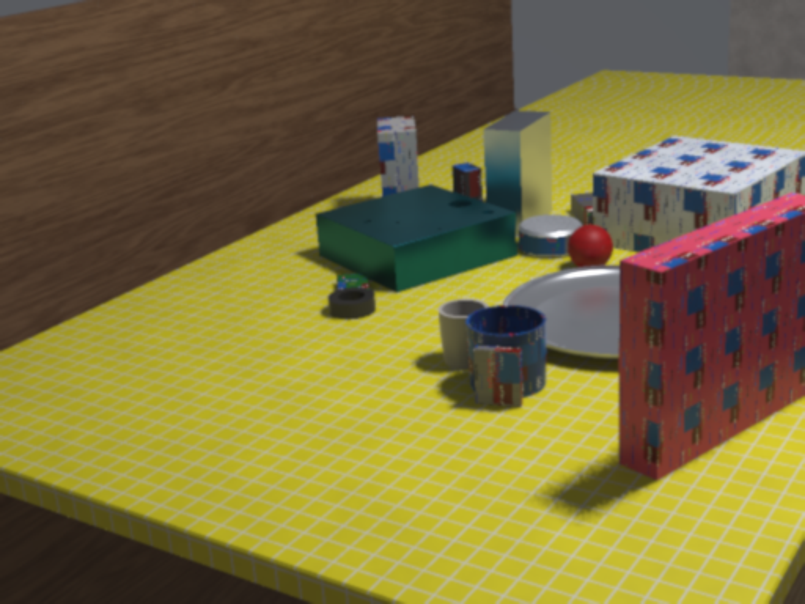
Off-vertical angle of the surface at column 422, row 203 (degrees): 90
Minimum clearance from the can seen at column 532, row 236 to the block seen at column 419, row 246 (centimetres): 0.9
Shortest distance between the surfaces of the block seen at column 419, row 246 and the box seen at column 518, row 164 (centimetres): 3.4
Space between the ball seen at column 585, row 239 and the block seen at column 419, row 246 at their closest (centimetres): 7.8
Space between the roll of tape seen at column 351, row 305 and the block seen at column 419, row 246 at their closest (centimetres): 4.4
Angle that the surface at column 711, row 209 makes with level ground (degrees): 90
